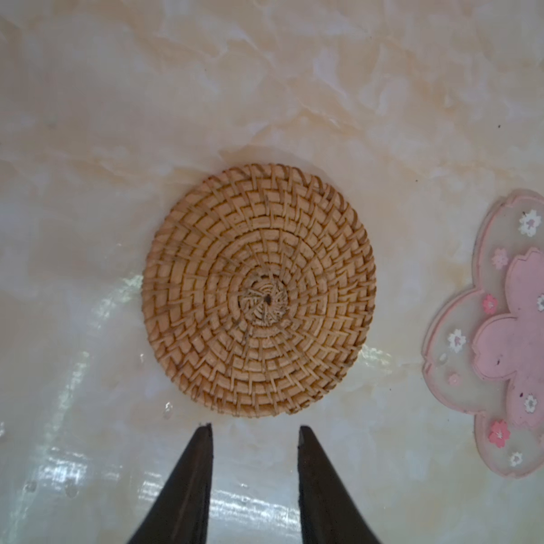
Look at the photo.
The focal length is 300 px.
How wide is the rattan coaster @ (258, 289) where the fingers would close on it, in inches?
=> 4.2
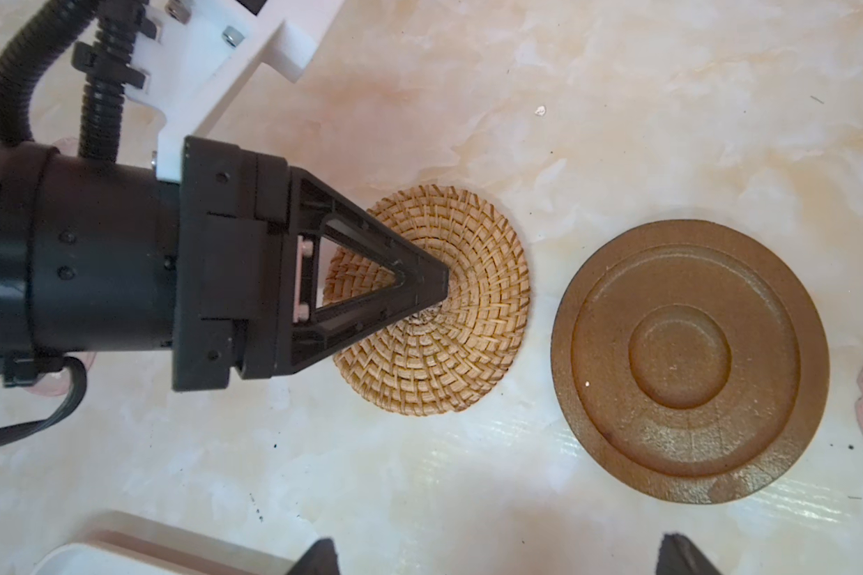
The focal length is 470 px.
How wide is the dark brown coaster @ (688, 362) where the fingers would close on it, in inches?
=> 4.3
